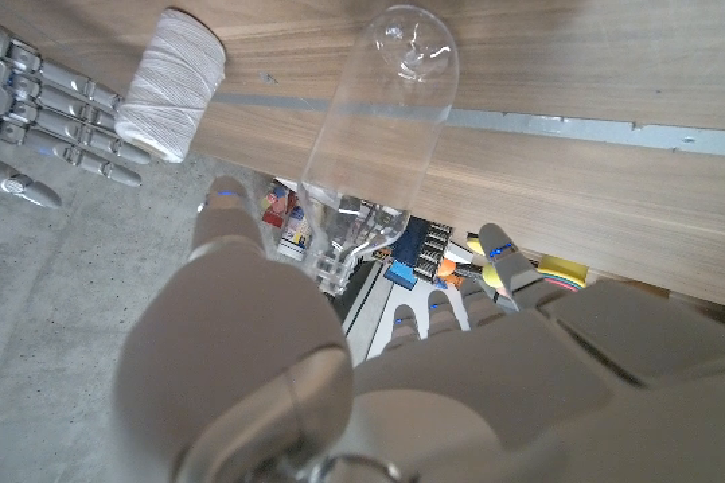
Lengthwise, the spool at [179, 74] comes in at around 9.9cm.
